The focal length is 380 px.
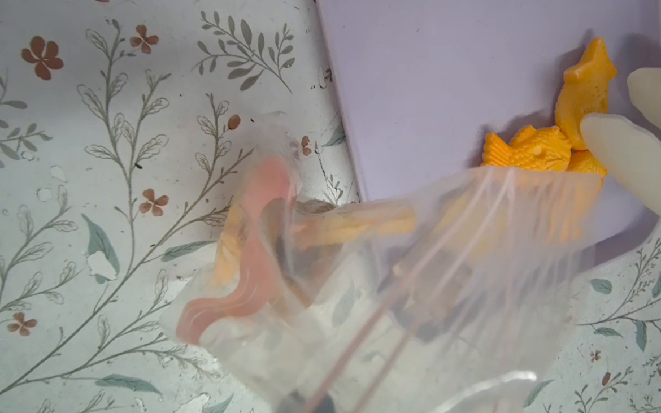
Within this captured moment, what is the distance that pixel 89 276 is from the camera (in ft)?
0.630

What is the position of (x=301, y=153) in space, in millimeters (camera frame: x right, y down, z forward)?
(-17, -27, 209)

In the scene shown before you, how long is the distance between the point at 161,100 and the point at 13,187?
3.12 inches

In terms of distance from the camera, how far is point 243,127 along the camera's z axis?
0.651 ft

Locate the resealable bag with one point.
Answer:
(387, 287)

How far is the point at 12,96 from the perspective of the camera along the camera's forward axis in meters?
0.169

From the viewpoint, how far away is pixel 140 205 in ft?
0.630

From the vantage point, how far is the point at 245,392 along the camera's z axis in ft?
0.745

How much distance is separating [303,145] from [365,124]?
0.119 feet

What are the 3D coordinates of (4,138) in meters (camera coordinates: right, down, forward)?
(-0.152, -0.030, 0.171)

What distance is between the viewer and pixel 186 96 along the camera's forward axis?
0.189 m

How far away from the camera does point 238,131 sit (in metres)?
0.198

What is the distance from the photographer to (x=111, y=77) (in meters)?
0.178

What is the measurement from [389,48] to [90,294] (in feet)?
0.658

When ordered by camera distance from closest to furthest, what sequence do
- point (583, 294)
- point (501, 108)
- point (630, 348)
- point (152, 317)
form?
point (152, 317) → point (501, 108) → point (583, 294) → point (630, 348)

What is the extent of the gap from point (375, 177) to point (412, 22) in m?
0.083

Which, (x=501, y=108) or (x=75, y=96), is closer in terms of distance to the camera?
(x=75, y=96)

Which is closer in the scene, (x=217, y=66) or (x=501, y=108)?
(x=217, y=66)
